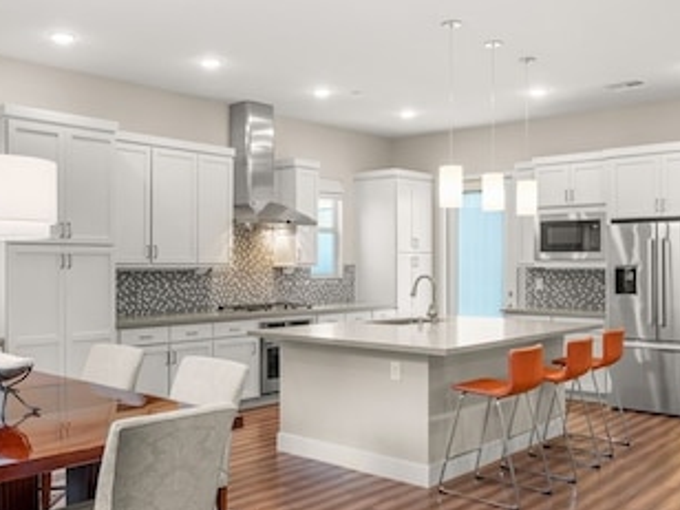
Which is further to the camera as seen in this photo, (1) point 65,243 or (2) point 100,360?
(1) point 65,243

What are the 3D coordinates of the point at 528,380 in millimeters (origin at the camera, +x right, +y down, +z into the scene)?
(1036, 702, 4234)

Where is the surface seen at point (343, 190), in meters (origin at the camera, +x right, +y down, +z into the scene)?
(0.01, -0.74, 8.57)

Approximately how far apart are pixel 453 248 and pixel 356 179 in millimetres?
1428

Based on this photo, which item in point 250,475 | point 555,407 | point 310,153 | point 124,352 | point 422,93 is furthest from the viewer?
point 310,153

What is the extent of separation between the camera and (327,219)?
8.30 meters

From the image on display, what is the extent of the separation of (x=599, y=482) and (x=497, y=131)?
4694mm

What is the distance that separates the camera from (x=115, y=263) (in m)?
5.75

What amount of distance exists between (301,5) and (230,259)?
3.06 metres

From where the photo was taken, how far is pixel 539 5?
4.56 m

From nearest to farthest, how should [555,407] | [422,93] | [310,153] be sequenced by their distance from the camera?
[555,407]
[422,93]
[310,153]

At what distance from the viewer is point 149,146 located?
6.14m

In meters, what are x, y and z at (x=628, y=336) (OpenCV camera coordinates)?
(2.55, 0.73, 6.90)

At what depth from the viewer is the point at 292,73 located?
6.10m

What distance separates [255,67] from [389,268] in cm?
327

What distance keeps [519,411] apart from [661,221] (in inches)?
96.2

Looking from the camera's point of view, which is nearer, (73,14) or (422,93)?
(73,14)

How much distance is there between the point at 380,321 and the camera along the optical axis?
5.71 metres

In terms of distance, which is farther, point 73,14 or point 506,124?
point 506,124

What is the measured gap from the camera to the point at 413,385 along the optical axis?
453cm

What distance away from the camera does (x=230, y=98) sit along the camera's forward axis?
22.9 ft

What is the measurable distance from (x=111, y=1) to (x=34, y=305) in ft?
6.96

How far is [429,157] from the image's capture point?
29.8ft
